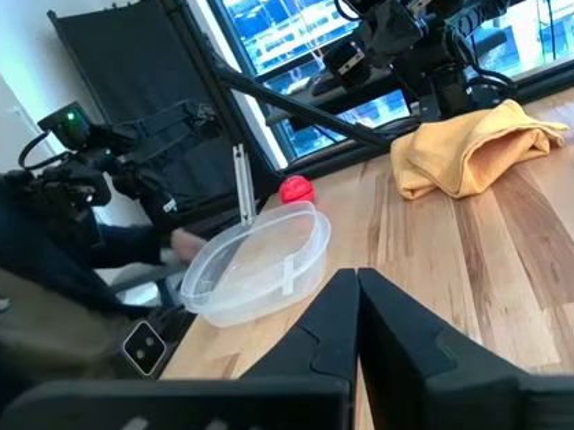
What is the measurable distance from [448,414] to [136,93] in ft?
10.998

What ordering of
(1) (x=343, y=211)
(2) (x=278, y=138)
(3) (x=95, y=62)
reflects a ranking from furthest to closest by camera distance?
(3) (x=95, y=62), (2) (x=278, y=138), (1) (x=343, y=211)

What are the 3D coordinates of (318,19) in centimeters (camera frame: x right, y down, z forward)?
(24.0, -146.7, 331.3)

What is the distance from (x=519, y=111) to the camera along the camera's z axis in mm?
573

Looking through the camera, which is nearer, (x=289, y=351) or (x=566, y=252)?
(x=289, y=351)

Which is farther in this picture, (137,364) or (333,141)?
(333,141)

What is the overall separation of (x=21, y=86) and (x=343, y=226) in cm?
274.4

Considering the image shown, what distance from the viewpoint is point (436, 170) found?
0.551 metres

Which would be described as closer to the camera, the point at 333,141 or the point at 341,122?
the point at 341,122

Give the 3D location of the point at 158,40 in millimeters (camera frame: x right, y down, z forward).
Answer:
(-928, -1266, 3268)

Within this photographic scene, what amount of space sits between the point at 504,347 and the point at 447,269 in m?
0.112

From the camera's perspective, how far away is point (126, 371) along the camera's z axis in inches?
17.42

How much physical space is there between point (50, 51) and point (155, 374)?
301.2cm

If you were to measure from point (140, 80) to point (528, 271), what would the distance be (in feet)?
10.519

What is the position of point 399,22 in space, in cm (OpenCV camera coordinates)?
(13.2, -22.6, 51.1)

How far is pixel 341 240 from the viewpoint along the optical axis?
550 millimetres

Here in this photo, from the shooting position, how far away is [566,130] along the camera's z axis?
508mm

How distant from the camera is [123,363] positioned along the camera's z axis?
44.1 cm

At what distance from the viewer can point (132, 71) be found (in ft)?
10.242

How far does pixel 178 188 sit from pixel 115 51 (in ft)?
8.346

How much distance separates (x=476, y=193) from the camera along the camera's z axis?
1.638 feet

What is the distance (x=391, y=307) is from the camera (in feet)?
0.265

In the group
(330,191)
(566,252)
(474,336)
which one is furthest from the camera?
(330,191)
